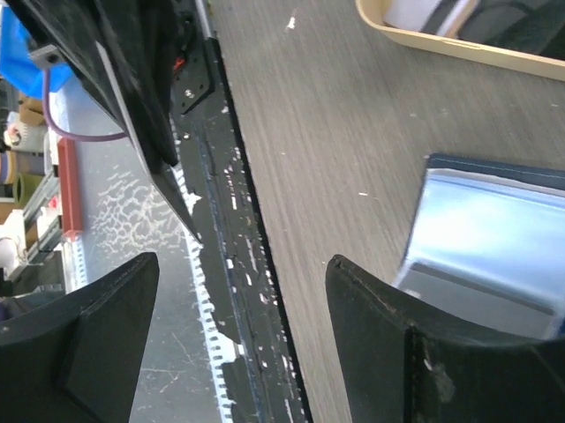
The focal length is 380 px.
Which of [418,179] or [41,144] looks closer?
[418,179]

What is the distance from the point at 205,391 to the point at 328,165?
12.20 inches

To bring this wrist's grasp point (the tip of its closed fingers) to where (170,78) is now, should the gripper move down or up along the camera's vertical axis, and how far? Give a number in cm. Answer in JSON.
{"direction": "up", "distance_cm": 8.8}

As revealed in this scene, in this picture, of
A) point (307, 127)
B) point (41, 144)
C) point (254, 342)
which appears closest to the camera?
point (307, 127)

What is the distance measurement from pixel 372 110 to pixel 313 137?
61 mm

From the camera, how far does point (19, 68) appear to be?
732 millimetres

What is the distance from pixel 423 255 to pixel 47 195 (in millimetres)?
807

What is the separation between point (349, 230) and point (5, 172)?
11.851 feet

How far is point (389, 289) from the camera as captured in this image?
0.350 ft

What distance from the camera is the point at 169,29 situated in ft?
0.642

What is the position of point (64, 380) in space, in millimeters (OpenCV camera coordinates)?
(-43, 33, 70)

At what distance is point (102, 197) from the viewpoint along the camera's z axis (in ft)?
2.133

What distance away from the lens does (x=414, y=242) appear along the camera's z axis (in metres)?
0.291

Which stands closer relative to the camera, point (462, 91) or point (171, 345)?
point (462, 91)

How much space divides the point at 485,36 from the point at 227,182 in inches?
10.89

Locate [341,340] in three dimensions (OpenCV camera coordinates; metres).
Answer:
(0.019, 0.043, 0.127)

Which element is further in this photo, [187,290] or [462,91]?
[187,290]

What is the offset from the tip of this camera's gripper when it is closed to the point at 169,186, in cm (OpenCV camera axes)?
(-3.5, -3.2, 2.6)

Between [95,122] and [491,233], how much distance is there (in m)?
0.667

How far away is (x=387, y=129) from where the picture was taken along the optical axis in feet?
1.028

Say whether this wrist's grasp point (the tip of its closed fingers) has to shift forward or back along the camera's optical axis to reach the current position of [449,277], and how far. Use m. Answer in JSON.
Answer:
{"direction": "forward", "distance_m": 0.123}

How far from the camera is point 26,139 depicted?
3.161 meters

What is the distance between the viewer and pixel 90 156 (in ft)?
2.278

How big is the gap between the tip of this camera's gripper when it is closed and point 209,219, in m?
0.312

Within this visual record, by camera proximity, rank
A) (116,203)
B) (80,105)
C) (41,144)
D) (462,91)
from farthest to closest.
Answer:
1. (41,144)
2. (80,105)
3. (116,203)
4. (462,91)

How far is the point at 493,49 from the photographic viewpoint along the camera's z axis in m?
0.229

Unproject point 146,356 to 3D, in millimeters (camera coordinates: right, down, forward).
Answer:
(-199, 214, 541)
